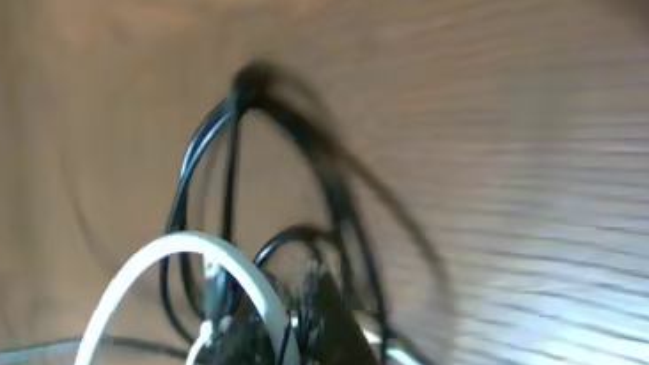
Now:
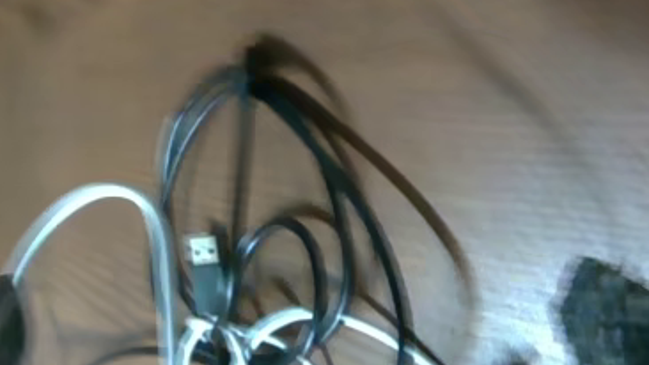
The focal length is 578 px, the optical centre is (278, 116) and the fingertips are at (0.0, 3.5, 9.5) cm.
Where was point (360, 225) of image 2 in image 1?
[354, 241]
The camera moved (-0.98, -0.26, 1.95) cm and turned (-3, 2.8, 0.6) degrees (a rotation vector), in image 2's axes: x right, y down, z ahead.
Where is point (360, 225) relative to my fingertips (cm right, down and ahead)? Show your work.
Match in image 1: (354, 241)
Lens distortion: small
Without the rotation = (354, 241) rotated by (3, -2.8, -0.6) degrees = (326, 208)
Disparity in x = 326 − 360 = -34 px
Pixels from centre = 326 − 278 = 48 px
Depth = (focal length × move right − pixels from centre × move ahead) / disparity = (578 × (-0.98) − 48 × 1.95) / (-34) = (-566.44 − 93.6) / (-34) = -660.04 / (-34) = 19.4 cm
Right of the camera = (x − centre x) × depth / focal length = (360 − 278) × 19.4 / 578 = 2.8 cm
Down from the camera = (y − centre y) × depth / focal length = (225 − 116) × 19.4 / 578 = 3.7 cm
From the fingertips = (right, down, depth) − fingertips = (2.8, 3.7, 19.4) − (0.0, 3.5, 9.5) = (2.8, 0.2, 9.9) cm
Between the fingers? no
